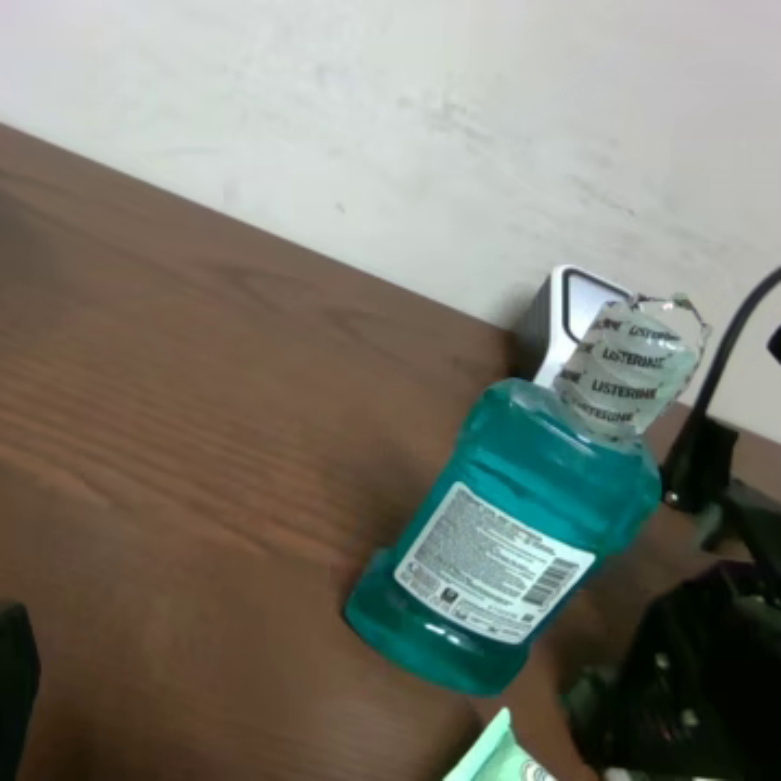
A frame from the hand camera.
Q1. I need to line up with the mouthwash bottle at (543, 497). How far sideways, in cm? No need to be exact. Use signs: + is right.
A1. 6

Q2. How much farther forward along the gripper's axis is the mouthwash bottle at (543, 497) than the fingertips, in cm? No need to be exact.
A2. 13

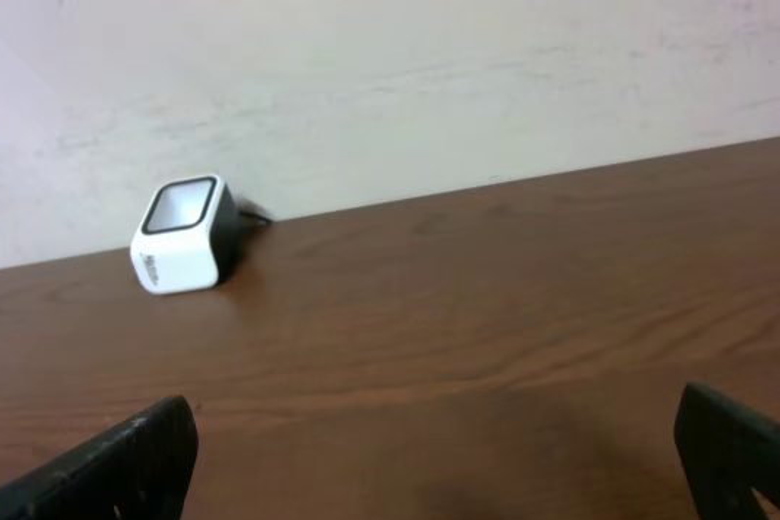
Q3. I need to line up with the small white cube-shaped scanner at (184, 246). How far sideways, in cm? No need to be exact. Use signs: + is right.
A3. -24

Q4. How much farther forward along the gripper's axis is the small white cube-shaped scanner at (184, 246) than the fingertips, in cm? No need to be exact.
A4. 36

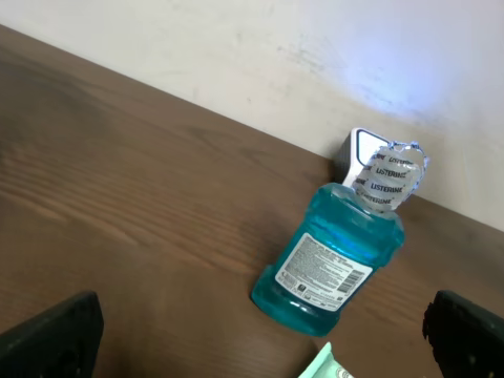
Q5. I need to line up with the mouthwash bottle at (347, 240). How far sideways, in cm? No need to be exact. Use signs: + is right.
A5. 6

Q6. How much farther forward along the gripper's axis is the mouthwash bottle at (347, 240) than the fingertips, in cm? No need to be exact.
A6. 13

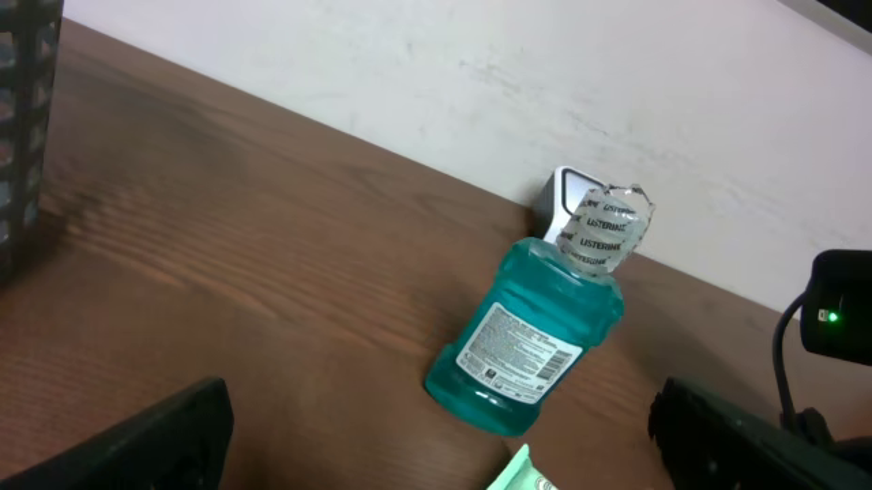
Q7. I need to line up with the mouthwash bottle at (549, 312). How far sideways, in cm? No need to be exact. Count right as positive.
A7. 6

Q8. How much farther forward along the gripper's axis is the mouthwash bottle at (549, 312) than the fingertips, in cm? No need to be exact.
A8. 13

